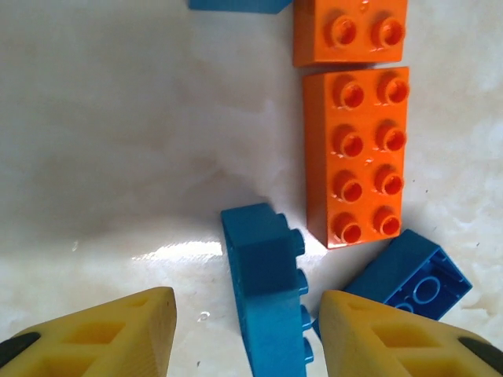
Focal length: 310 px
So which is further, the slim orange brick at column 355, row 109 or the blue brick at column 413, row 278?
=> Between the slim orange brick at column 355, row 109 and the blue brick at column 413, row 278, the greater distance from the camera belongs to the blue brick.
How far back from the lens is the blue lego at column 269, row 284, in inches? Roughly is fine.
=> From the viewpoint of this photo, the blue lego at column 269, row 284 is 4in away.
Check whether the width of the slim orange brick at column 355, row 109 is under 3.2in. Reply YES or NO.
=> YES
